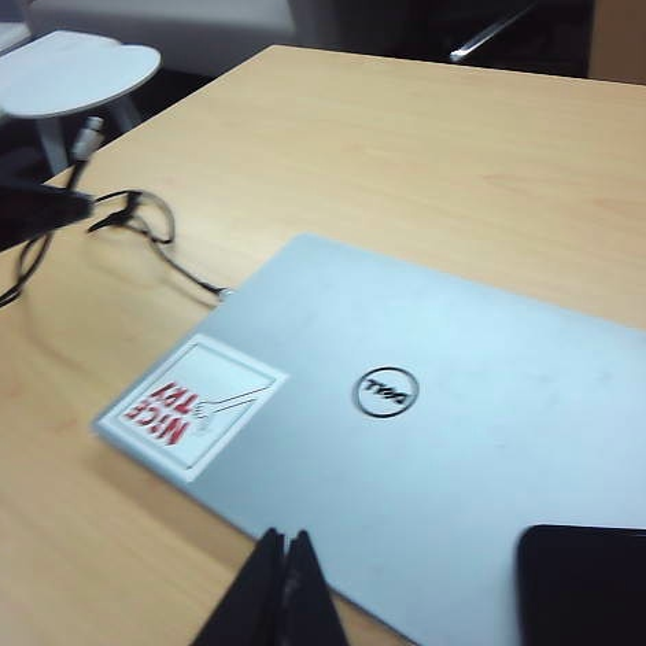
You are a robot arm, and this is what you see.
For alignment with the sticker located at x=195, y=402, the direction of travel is left.
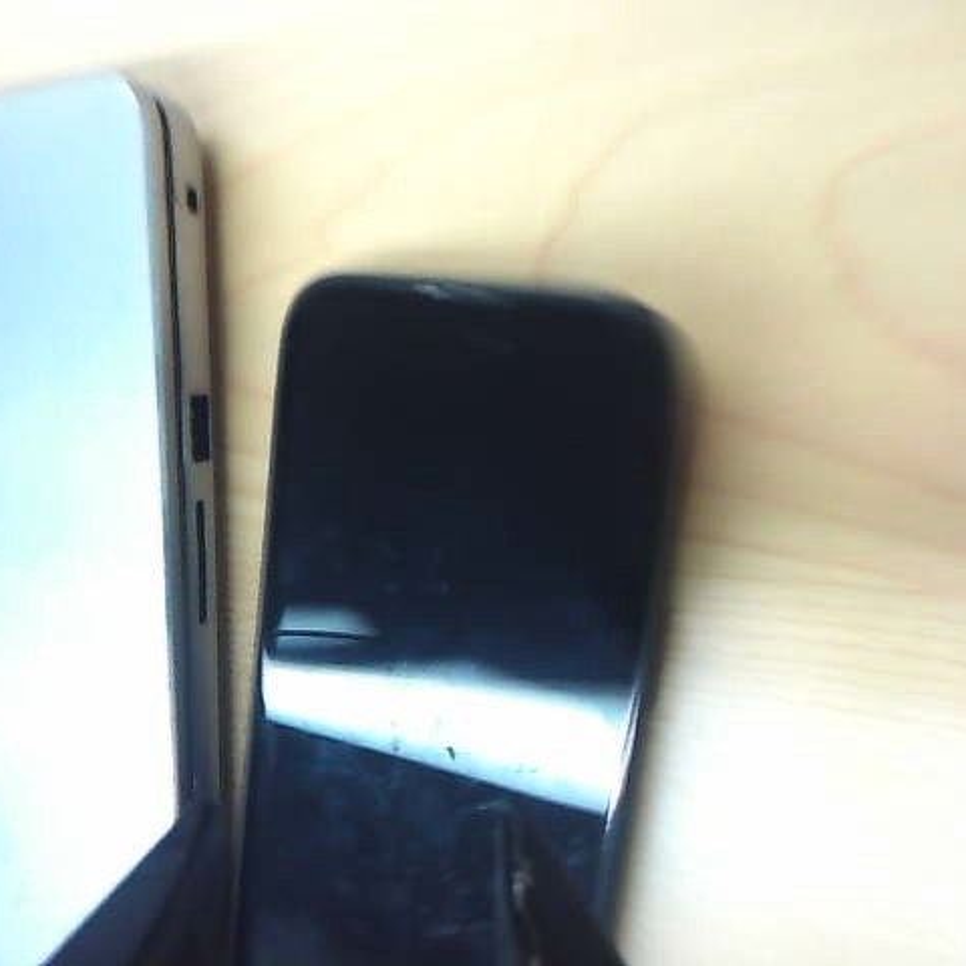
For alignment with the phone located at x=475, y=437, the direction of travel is right.
